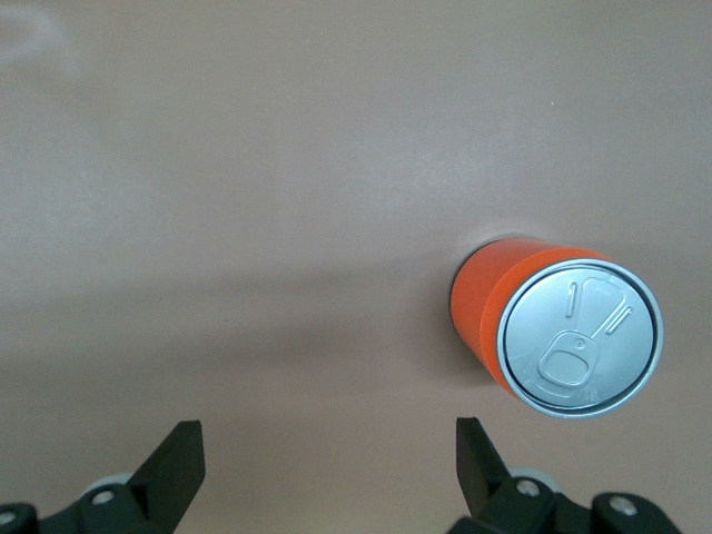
Can you see a can? Write 1 for yes and 0 for no. -> 1
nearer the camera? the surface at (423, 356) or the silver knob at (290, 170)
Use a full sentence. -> I can't spot any silver knob.
Need depth of the surface at (122, 36) from the camera. (Unit: centimeters) Use a full sentence. -> From the viewpoint of this photo, the surface at (122, 36) is 59.5cm away.
The surface at (3, 269) is how far from the camera? (Unit: centimeters) Use a full sentence. -> From the viewpoint of this photo, the surface at (3, 269) is 64.4cm away.
